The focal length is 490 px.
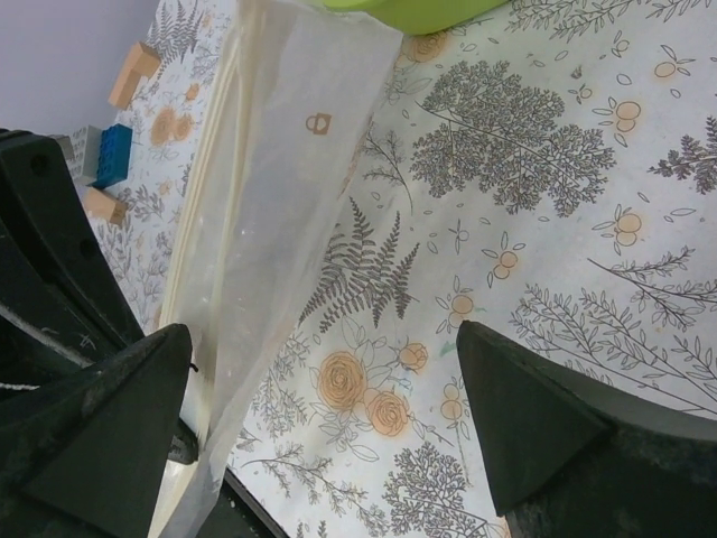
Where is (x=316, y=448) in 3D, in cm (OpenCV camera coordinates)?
(-2.9, 12.3, 32.8)

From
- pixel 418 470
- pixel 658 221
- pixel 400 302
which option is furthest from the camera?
pixel 400 302

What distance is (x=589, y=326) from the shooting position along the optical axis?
249 millimetres

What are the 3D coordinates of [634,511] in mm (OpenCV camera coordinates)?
(37, 33, 67)

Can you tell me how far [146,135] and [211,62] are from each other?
4.72 inches

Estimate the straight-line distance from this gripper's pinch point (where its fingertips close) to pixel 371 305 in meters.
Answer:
0.176

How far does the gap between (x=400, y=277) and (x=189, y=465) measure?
18.4cm

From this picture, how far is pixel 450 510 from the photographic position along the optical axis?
270 mm

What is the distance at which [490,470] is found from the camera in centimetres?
12.4

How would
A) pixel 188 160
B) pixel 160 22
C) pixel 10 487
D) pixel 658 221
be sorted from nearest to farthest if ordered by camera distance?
pixel 10 487 < pixel 658 221 < pixel 188 160 < pixel 160 22

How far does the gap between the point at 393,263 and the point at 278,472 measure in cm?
17.1

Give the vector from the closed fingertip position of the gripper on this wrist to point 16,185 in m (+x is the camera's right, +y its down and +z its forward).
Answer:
(-0.101, -0.047, 0.002)

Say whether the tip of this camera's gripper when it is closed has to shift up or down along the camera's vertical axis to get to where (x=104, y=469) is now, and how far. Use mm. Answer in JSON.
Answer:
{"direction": "down", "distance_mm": 18}

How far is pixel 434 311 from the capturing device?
0.298 meters

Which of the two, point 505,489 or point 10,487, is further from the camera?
point 505,489

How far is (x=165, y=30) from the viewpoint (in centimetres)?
55.5

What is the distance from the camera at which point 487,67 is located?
0.308 m

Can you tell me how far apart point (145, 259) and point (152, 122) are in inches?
6.36

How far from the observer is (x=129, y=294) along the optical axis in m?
0.499

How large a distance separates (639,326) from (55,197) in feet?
0.839

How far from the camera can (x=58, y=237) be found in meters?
0.160

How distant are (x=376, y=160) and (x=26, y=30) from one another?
1.682ft

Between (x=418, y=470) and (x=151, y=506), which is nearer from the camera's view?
(x=151, y=506)

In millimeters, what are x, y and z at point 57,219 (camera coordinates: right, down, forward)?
(-105, -17, 161)

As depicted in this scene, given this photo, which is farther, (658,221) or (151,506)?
(658,221)

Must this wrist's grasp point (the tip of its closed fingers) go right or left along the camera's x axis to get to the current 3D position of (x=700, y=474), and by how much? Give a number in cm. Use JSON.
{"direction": "right", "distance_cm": 4.8}

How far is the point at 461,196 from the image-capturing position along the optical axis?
30.3cm
